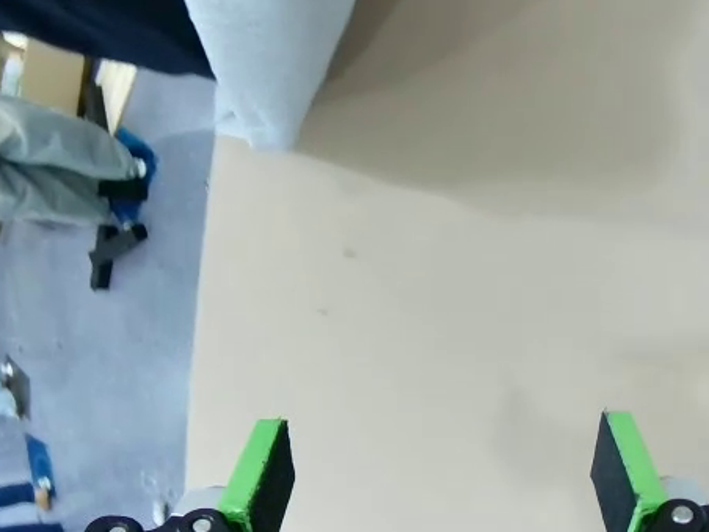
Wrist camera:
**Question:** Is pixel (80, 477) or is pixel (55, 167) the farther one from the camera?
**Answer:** pixel (80, 477)

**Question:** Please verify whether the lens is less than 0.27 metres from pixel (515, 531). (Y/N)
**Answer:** N

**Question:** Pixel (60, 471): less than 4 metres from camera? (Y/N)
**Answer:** Y

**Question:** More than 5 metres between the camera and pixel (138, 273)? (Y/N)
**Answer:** N

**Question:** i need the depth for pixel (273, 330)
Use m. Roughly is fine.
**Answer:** 0.5 metres

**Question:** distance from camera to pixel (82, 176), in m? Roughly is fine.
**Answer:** 2.0 metres

